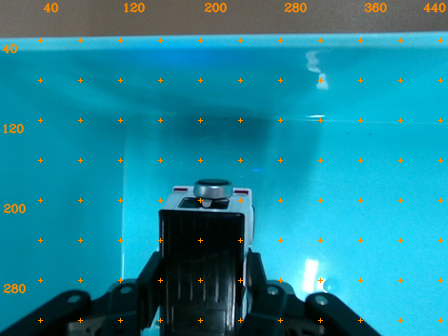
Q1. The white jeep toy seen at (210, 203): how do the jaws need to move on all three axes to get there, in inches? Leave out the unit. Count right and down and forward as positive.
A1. (+0.1, -1.8, -0.9)

